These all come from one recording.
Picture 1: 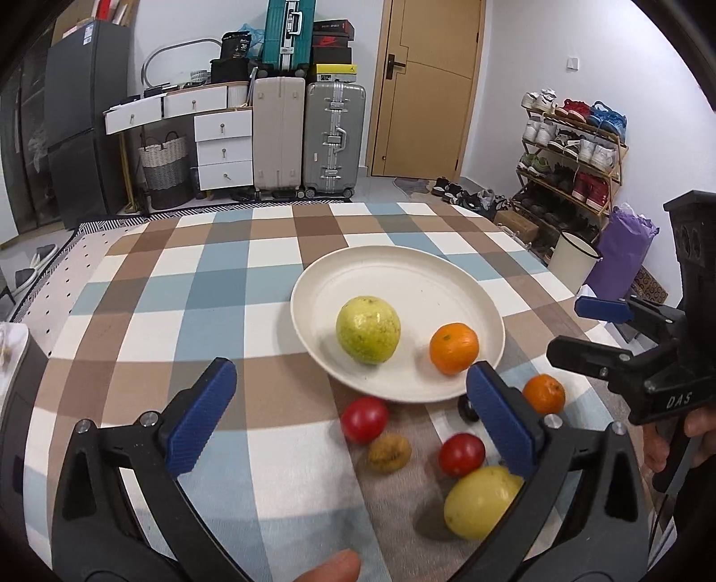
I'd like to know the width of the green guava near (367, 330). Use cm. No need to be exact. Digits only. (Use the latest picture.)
6
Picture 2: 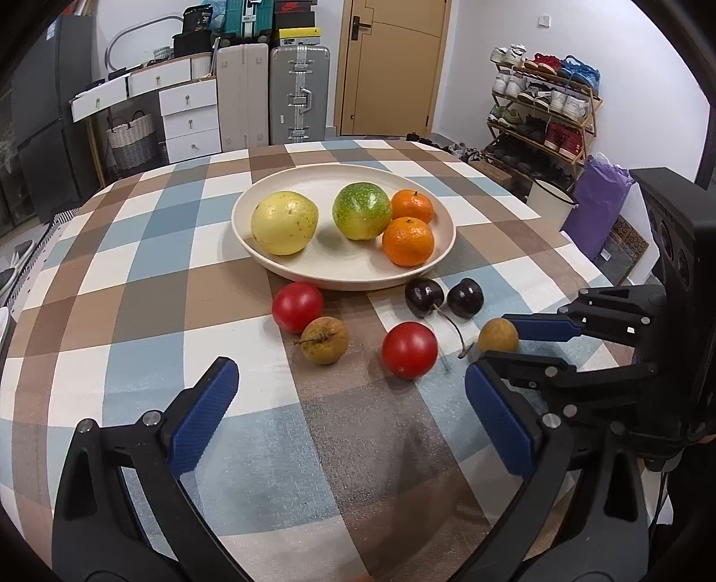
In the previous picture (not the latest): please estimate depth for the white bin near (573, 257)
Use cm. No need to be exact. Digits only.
110
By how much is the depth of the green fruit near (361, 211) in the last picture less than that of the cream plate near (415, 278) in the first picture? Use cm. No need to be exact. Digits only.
13
